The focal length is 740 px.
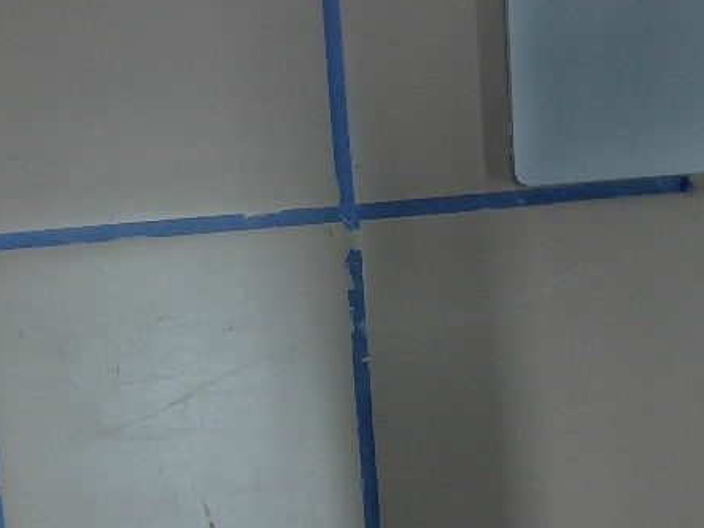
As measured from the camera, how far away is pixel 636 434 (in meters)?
0.474

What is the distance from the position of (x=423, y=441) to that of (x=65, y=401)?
22.8 centimetres

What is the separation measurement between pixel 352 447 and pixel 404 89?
0.223 meters

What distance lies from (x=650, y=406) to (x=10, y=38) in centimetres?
45.1

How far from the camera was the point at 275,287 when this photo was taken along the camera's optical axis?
1.485 feet

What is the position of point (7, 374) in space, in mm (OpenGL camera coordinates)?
(-217, -69, -448)

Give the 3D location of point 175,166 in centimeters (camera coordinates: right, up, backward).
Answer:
(-10.7, 5.9, -44.3)

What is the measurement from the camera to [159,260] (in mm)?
447

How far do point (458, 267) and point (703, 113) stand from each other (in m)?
0.166

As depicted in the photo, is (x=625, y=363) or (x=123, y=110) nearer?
(x=123, y=110)

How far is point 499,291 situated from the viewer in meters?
0.461

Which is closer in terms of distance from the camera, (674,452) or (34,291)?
(34,291)

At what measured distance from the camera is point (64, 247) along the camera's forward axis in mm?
443

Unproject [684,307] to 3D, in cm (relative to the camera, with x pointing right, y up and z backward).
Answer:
(20.4, -2.7, -46.8)

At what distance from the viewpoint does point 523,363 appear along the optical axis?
18.35 inches

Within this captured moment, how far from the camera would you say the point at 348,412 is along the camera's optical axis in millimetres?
463

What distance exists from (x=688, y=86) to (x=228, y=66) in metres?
0.269

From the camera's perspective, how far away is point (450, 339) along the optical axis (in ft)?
1.516

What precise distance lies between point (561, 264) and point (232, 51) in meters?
0.236

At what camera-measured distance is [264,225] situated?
0.449 meters
